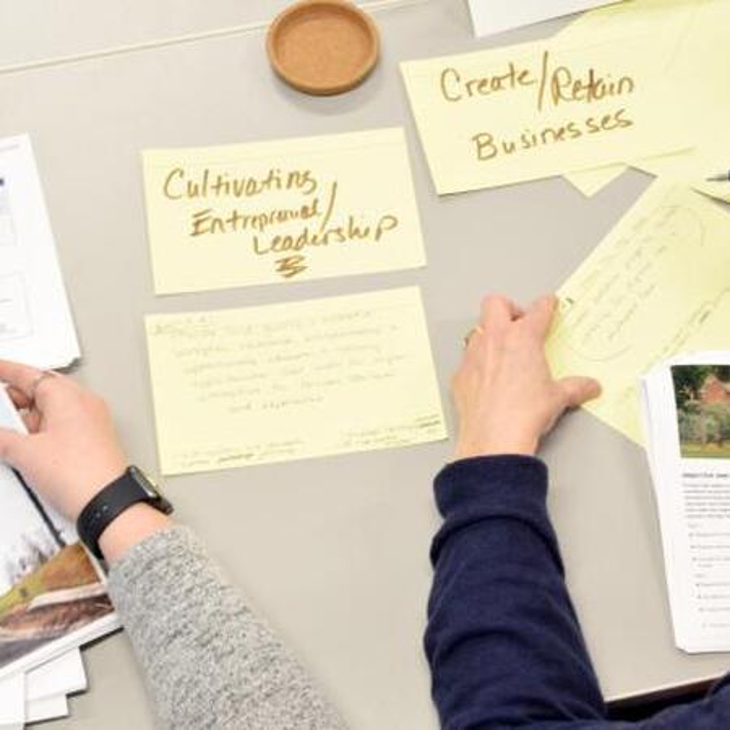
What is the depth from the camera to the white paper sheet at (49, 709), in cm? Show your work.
Edge pixels: (25, 714), (68, 704)
Actual size across the line of sight ≈ 2.9 cm
Apparent size = √((68 − 25)² + (714 − 704)²) = 44 px
Focal length ≈ 1850 px
Depth = focal length × actual size / apparent size = 1850 × 2.9 / 44 = 121.9 cm
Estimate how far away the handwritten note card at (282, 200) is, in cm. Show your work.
Edge pixels: (147, 224), (415, 197)
Actual size across the line of sight ≈ 20.5 cm
Apparent size = √((415 − 147)² + (224 − 197)²) = 269 px
Depth = focal length × actual size / apparent size = 1850 × 20.5 / 269 = 141.0 cm
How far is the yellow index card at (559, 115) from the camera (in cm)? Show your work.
Edge pixels: (416, 129), (678, 88)
Actual size across the line of sight ≈ 20.8 cm
Apparent size = √((678 − 416)² + (129 − 88)²) = 265 px
Depth = focal length × actual size / apparent size = 1850 × 20.8 / 265 = 145.2 cm
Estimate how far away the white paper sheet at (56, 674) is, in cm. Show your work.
Edge pixels: (26, 685), (85, 669)
Actual size across the line of sight ≈ 4.1 cm
Apparent size = √((85 − 26)² + (685 − 669)²) = 61 px
Depth = focal length × actual size / apparent size = 1850 × 4.1 / 61 = 124.3 cm
